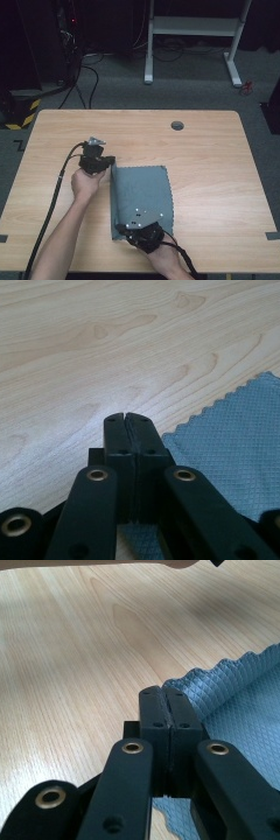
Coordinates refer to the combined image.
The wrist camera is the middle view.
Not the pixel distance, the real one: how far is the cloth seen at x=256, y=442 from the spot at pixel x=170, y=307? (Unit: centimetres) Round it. 14
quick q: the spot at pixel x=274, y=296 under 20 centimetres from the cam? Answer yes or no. no
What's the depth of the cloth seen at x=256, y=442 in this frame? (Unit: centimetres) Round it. 19
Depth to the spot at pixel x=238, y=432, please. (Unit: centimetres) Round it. 19
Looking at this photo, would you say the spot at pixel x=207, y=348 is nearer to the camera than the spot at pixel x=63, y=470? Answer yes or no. no
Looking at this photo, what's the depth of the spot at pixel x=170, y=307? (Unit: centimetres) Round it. 24
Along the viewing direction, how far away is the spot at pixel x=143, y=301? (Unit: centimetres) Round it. 23
